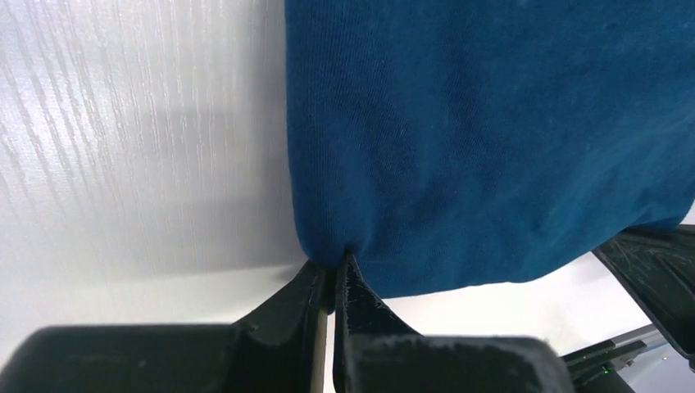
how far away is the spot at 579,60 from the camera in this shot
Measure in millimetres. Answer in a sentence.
That's 122 mm.
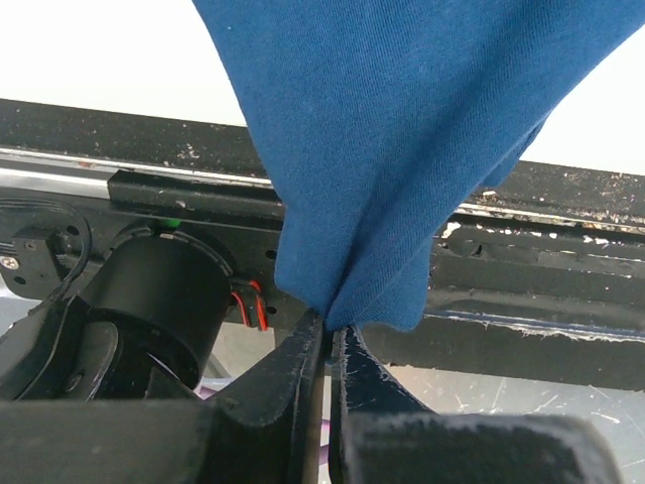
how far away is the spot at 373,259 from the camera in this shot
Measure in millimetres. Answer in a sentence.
That's 127 mm.
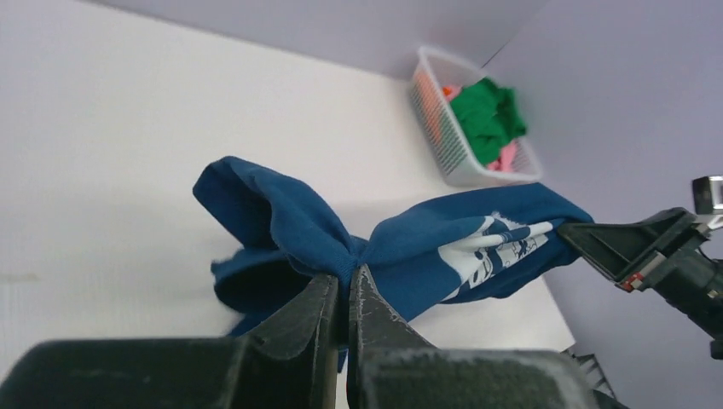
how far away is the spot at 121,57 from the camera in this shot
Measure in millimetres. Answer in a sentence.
That's 506 mm.
